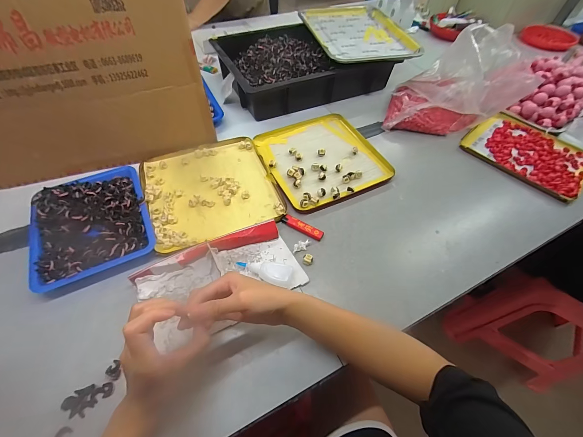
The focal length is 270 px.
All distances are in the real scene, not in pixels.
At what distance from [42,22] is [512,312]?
1.40 meters

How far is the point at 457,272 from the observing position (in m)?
0.45

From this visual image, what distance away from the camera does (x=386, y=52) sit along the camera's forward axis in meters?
0.71

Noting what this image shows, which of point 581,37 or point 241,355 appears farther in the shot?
point 581,37

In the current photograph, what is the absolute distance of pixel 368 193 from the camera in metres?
0.54

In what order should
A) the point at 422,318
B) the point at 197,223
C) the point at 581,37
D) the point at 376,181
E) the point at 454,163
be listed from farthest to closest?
the point at 581,37 > the point at 454,163 > the point at 376,181 > the point at 197,223 > the point at 422,318

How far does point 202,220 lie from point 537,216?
63.2cm

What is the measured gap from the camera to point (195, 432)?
31.8 cm

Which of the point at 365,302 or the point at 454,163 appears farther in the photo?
the point at 454,163

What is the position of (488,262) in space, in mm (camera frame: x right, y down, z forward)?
(330, 74, 455)

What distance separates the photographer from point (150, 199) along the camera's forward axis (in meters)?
0.50

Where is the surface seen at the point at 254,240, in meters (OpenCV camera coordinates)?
(-0.063, 0.038, 0.465)

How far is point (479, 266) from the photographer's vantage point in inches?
17.78

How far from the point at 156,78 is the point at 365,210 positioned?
45.9 centimetres

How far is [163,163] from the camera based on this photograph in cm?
56.3

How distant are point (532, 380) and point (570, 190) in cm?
82.1

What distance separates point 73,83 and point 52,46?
5.6 centimetres

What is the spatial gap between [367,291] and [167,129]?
0.49 metres

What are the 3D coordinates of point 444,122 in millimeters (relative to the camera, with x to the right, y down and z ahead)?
(374, -234, 662)

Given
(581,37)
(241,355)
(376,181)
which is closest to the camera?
(241,355)

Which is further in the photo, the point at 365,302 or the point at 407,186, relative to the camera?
the point at 407,186

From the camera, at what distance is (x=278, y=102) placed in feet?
2.11

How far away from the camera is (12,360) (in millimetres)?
353
